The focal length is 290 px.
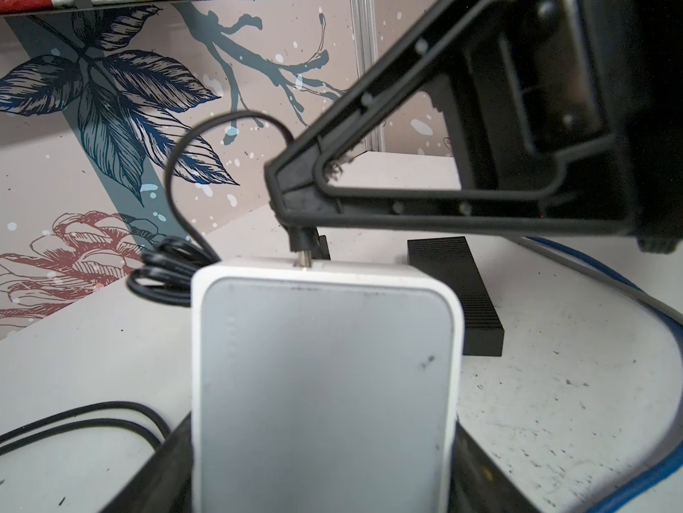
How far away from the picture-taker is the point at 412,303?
73 mm

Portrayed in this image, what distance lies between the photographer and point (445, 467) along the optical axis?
75mm

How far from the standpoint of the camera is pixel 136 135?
46.2 centimetres

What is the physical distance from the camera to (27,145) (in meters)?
0.37

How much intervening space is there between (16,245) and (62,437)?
0.33m

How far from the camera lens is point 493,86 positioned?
0.07 meters

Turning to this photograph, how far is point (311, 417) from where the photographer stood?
0.07m

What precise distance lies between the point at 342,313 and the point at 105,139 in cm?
56.3

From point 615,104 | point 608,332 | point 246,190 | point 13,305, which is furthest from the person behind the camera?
point 246,190

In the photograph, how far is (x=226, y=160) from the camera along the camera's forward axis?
1.914 ft

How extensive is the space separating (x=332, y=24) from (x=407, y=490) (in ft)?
2.71

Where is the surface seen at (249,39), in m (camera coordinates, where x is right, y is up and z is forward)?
(-0.187, 0.407, 0.553)

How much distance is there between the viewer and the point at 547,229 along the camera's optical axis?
0.07m

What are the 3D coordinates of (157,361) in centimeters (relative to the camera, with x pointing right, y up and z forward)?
(-20.1, -10.6, 29.7)

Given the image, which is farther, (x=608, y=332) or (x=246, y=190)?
(x=246, y=190)

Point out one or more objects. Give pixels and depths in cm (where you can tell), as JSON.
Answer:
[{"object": "black plug", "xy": [300, 242], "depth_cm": 8.0}, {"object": "switch", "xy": [325, 378], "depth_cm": 7.3}, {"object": "black ribbed box", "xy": [471, 293]}]

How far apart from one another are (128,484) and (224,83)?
0.63 m

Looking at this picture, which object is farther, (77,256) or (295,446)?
(77,256)
